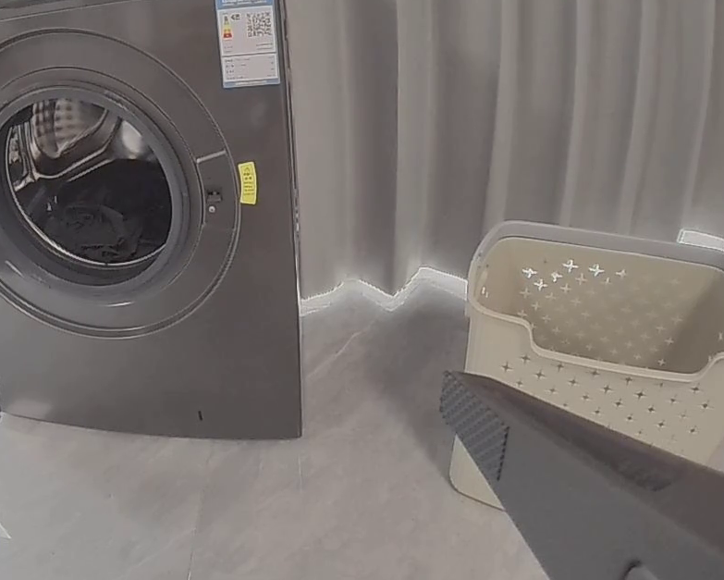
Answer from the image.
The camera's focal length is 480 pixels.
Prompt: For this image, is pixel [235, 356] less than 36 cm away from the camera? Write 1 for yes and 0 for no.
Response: 0

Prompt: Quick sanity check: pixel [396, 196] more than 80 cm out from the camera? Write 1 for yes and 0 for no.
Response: 1

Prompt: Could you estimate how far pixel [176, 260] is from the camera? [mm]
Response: I'd estimate 620 mm.

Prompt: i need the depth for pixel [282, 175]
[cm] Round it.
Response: Looks like 57 cm.

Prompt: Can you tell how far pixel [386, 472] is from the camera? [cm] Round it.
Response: Maybe 81 cm.

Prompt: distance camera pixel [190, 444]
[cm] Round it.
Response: It's about 82 cm away.

